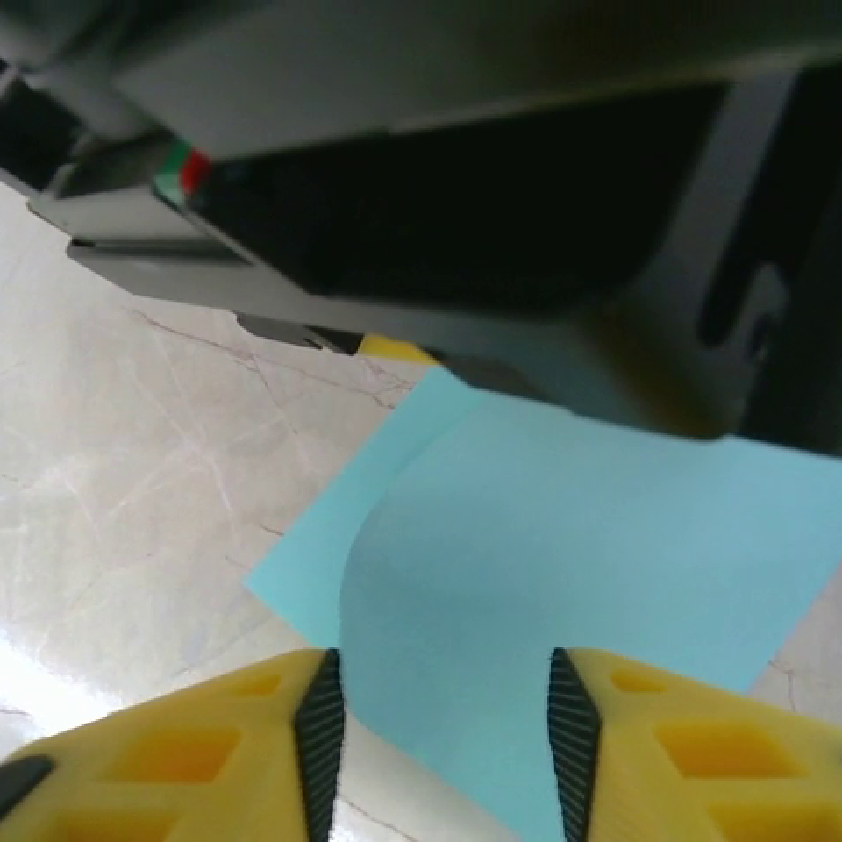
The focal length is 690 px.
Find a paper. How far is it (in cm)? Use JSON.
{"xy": [546, 527], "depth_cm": 14.8}
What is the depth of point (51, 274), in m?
0.14
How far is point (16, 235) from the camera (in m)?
0.14
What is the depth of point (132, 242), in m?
0.06
